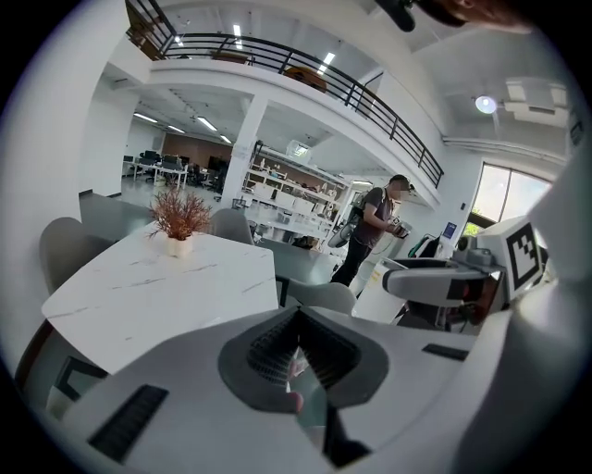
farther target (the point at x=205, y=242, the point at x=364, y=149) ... point at x=364, y=149
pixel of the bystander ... x=372, y=228
